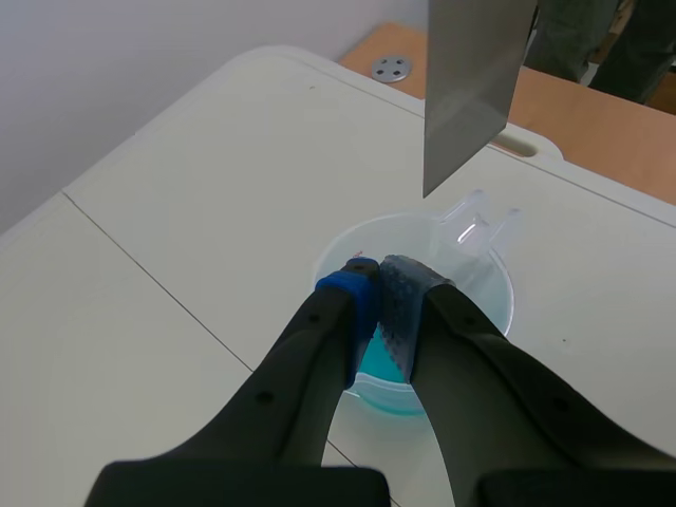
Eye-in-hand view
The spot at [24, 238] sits 0.359 m from the camera.
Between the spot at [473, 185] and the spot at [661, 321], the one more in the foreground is the spot at [661, 321].
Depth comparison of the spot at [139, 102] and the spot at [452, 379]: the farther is the spot at [139, 102].
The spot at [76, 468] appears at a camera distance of 0.254 m.
